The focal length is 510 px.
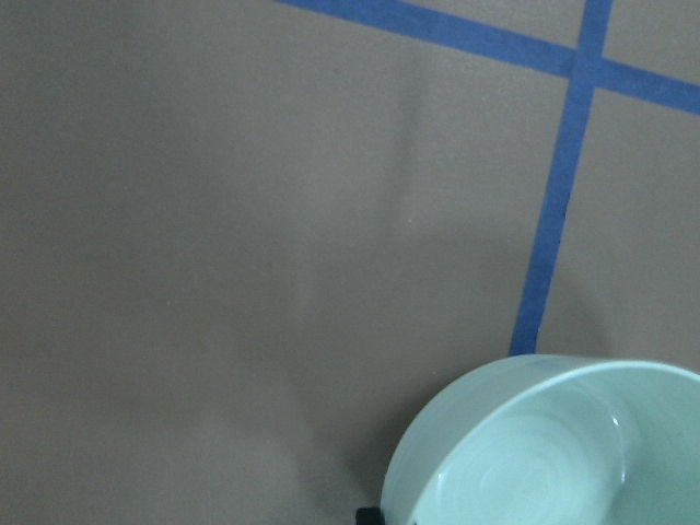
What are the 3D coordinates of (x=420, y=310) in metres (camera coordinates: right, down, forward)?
(0.024, 0.015, 0.172)

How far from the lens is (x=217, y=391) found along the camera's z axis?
164 millimetres

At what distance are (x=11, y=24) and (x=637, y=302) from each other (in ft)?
0.72

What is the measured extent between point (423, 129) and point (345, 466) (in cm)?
11.6

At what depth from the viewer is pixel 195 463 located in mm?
166

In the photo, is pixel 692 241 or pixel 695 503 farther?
pixel 692 241

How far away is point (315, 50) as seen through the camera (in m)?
0.16

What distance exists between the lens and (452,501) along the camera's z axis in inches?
6.99

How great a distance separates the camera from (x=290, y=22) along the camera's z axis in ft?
0.51

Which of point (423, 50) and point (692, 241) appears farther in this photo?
point (692, 241)

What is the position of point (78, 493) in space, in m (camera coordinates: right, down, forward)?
(-0.086, 0.073, 0.161)

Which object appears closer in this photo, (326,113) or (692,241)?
(326,113)

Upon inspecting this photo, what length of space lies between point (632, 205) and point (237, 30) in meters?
0.15

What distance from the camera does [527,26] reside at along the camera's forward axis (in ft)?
0.55

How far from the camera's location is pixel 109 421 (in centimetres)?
16.0

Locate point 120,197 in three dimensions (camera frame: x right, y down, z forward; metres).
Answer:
(-0.069, -0.020, 0.153)

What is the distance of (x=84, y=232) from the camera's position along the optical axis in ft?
0.50

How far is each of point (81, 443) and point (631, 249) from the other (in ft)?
0.65

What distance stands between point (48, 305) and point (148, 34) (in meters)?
0.09

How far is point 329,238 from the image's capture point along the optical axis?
16.4 cm
